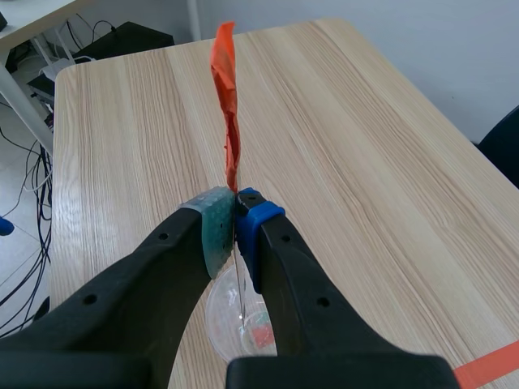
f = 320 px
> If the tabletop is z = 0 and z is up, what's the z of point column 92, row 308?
about 28.7 cm
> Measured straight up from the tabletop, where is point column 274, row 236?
about 26.7 cm
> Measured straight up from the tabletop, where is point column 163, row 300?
about 26.7 cm
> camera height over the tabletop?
about 35.0 cm
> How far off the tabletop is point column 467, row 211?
about 0.0 cm
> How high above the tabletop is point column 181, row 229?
about 26.9 cm
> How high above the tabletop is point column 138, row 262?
about 27.8 cm
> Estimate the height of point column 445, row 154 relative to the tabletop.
about 0.0 cm
